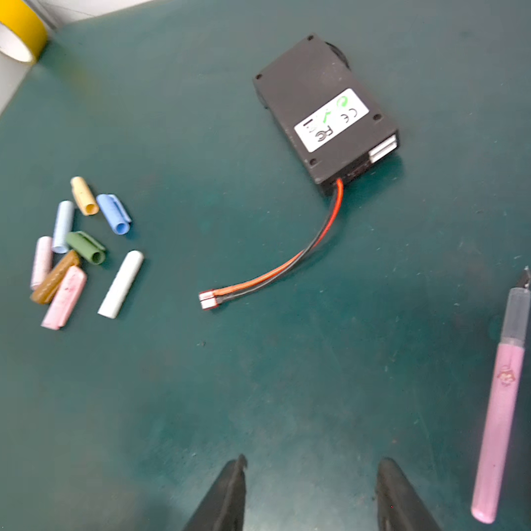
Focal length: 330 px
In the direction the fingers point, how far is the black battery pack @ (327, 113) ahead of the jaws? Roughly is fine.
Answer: 9 in
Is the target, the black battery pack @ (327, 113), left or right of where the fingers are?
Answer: Right
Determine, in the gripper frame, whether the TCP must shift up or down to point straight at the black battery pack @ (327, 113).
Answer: Up
